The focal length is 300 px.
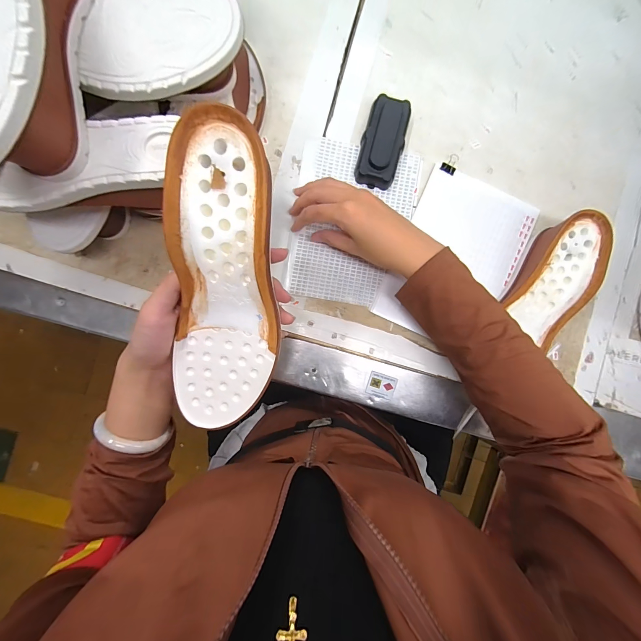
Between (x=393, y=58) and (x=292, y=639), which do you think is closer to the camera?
(x=292, y=639)

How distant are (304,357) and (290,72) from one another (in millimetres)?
368

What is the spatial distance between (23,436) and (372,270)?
1510 millimetres

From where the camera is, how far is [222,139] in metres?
0.192

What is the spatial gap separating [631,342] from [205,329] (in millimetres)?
532

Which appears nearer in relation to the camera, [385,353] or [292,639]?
[292,639]

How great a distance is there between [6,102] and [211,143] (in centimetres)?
11.3

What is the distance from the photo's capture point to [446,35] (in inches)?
15.42

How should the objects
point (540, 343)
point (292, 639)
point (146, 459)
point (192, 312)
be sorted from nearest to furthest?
point (292, 639) < point (192, 312) < point (146, 459) < point (540, 343)

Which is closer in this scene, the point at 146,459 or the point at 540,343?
the point at 146,459

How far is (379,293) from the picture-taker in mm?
383

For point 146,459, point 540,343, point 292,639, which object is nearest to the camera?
point 292,639

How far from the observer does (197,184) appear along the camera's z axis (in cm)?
20.3

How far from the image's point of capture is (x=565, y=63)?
0.399 metres

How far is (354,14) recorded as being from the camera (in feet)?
1.266

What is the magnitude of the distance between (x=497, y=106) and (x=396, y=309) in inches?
11.81

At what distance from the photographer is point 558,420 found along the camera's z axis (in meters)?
0.270

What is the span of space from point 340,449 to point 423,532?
0.140m

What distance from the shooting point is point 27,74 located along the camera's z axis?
0.175 meters

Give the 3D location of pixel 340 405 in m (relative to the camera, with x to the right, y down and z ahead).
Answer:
(0.031, 0.130, 0.459)

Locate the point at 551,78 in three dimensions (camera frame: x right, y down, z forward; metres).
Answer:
(0.306, -0.321, 0.396)

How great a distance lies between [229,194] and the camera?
0.205m

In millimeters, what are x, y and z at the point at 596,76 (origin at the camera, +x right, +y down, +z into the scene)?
(368, -325, 400)
